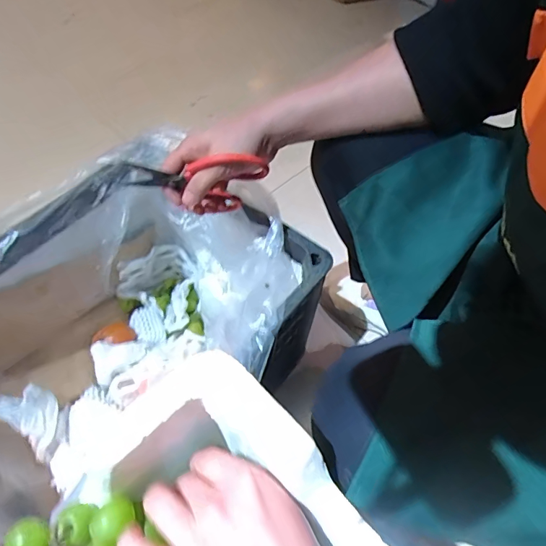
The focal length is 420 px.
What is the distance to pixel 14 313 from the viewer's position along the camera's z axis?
540 millimetres

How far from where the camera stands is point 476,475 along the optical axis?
0.26 meters

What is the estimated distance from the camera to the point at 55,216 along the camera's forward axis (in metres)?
0.52

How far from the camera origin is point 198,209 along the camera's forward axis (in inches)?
17.67

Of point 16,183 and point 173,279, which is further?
point 16,183

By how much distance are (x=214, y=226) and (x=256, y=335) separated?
200 mm

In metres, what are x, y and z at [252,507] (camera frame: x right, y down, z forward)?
(-0.012, 0.132, 0.236)

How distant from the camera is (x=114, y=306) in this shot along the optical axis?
686 mm

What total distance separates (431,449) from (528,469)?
59mm

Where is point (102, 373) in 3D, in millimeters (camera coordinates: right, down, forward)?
(-239, 141, 587)

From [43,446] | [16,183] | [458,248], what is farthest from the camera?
[16,183]

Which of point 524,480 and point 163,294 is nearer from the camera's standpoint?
point 524,480

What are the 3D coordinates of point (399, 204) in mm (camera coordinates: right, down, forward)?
(131, -71, 432)

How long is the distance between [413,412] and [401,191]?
24.1 cm

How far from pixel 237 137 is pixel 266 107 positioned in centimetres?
4.1

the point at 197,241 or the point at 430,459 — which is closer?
the point at 430,459

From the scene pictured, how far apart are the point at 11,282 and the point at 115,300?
0.619 ft

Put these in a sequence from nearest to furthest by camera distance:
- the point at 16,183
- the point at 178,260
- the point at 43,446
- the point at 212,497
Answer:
the point at 212,497 < the point at 43,446 < the point at 178,260 < the point at 16,183

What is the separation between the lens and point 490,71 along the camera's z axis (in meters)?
0.39

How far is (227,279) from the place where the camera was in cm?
59.9

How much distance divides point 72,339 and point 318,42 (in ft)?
4.88

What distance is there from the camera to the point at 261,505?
23.9 cm

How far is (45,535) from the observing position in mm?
255
